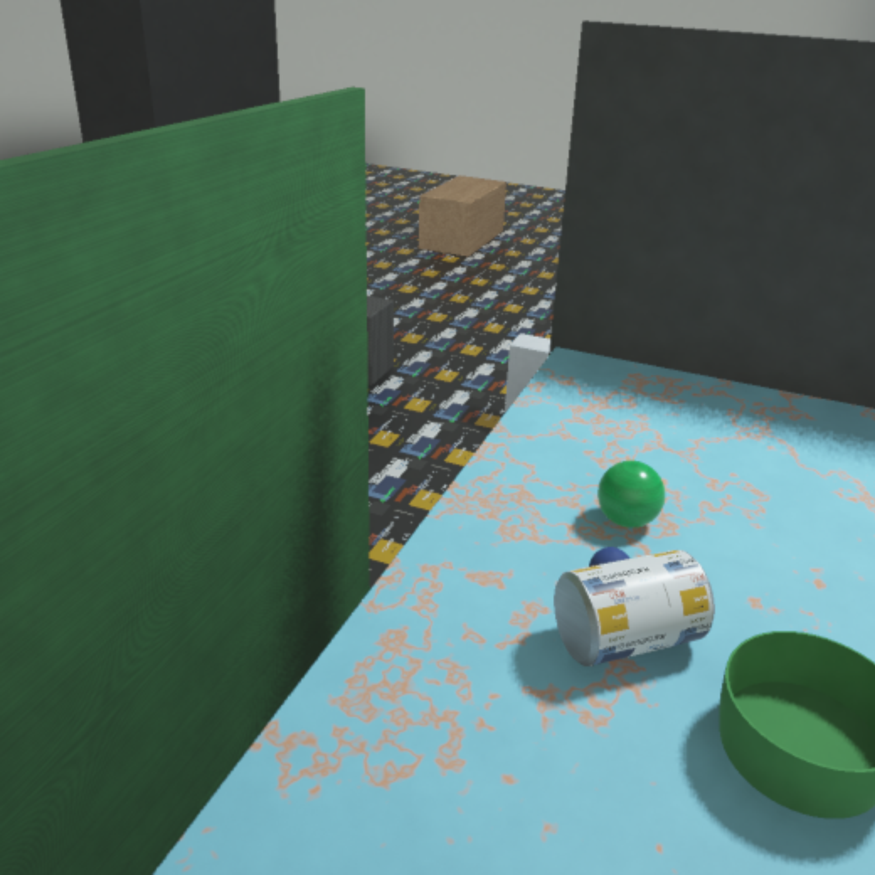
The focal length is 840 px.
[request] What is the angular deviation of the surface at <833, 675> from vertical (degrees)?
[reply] 6 deg
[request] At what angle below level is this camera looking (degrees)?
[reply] 30 deg
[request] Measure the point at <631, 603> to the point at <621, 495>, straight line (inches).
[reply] 7 inches
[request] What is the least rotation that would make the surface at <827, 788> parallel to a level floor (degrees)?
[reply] 87 deg
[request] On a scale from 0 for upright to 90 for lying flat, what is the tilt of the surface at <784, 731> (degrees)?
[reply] 90 deg
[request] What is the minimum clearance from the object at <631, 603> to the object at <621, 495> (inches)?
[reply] 3 inches
